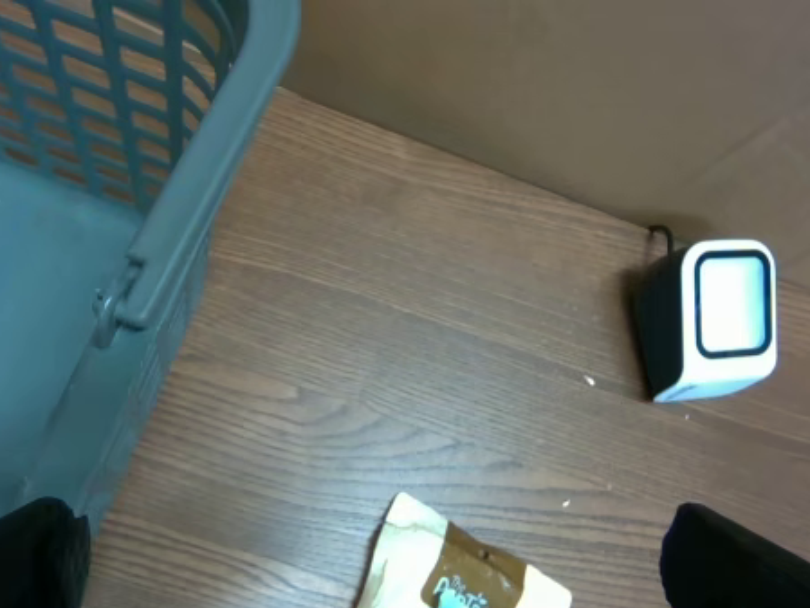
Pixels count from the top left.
Operator: Say whether the arm needs to shift left or right to align with the grey basket @ (8,172). Format: JSON
Robot: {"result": "left"}
Operator: If I want the jaws centered on the crinkled packet @ (428,560) vertically in the wrist view, how far up or down do I go, in m? A rough figure will do. Format: JSON Positive means down.
Robot: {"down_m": 0.26}
Operator: Exercise: find the lateral displacement from the fingertips to the crinkled packet @ (428,560). (Unit: m) A rough figure will do. Format: JSON Positive means right.
Robot: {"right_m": 0.05}
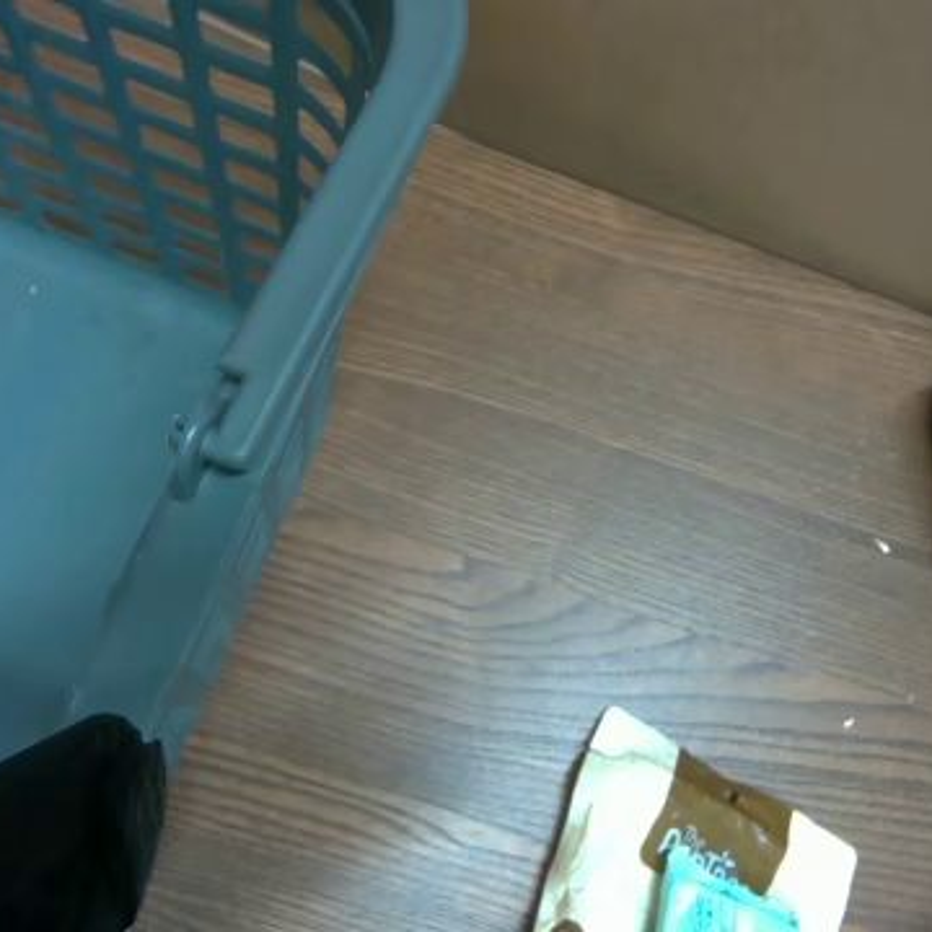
Operator: Say whether the arm needs to shift left or right to align with the crinkled packet @ (651,803). Format: JSON
Robot: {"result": "right"}
Operator: If I want the jaws centered on the crinkled packet @ (651,803) vertically in the wrist view, how far up or down do I go, in m? A rough figure will do. Format: JSON Use signs: + is down.
Robot: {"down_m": 0.26}
Operator: Exercise: find the lateral displacement from the fingertips to the grey basket @ (47,247). (Unit: m) A rough figure will do. Format: JSON Positive means right.
Robot: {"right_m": -0.26}
